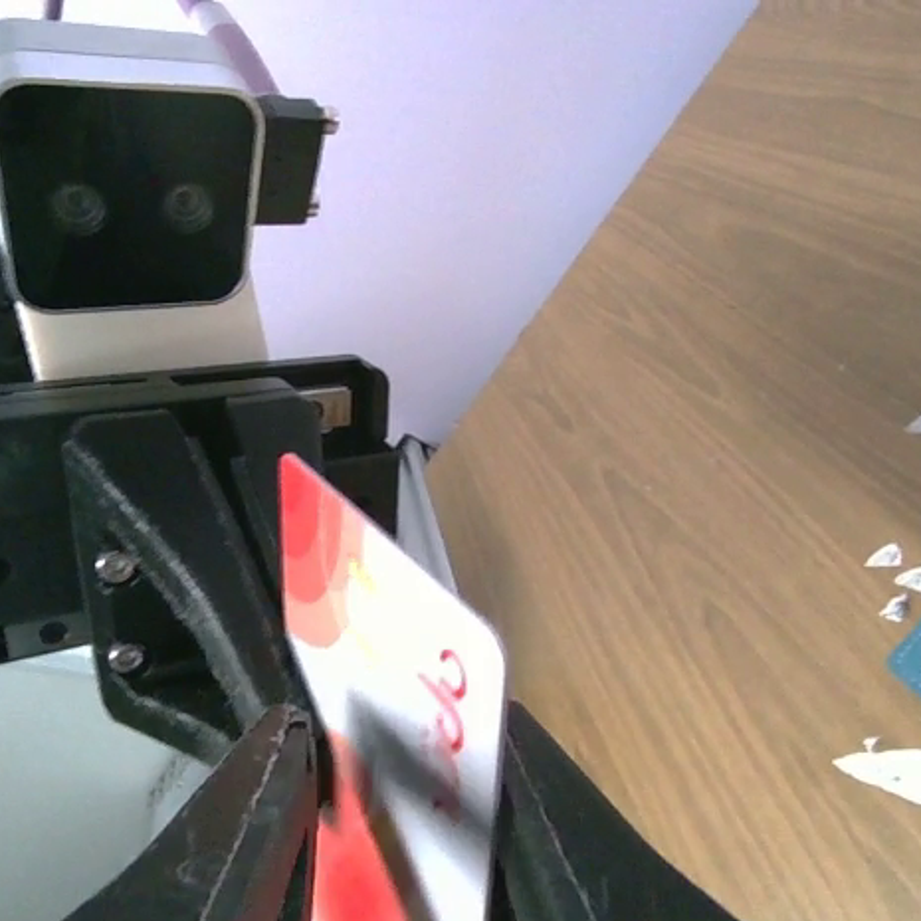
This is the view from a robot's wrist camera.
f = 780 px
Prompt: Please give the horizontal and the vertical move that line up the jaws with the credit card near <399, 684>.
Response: The offset is 0 millimeters right and 16 millimeters up.

